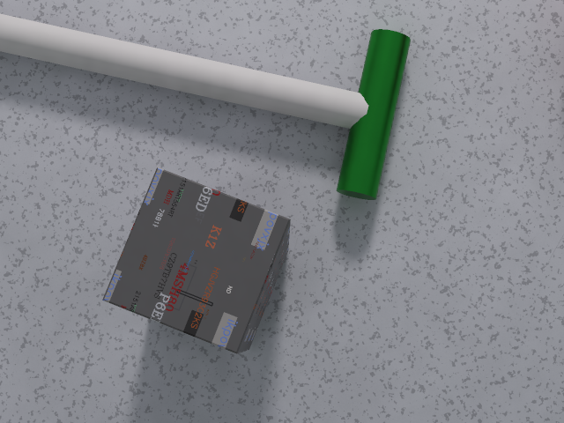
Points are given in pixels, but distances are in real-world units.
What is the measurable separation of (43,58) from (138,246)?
246 millimetres

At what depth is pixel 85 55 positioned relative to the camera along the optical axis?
2.389 ft

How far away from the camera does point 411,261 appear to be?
2.418ft

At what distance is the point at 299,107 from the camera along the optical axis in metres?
0.726

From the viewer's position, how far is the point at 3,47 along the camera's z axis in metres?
0.734

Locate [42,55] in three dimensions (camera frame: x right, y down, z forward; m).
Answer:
(-0.159, -0.103, 0.733)

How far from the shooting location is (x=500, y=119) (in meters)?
0.748

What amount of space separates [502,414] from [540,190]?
15.1cm

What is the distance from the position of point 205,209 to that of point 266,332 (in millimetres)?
209

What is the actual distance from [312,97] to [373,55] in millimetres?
49

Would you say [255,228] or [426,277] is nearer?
[255,228]

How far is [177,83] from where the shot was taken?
2.393 feet

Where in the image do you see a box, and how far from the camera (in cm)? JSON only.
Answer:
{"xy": [200, 262], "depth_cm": 53.8}

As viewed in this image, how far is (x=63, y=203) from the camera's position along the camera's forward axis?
0.742 metres

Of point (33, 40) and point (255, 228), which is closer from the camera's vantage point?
point (255, 228)

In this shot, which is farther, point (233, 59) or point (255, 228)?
point (233, 59)

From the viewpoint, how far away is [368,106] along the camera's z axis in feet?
2.372

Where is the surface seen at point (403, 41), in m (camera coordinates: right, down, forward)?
(0.080, -0.112, 0.729)
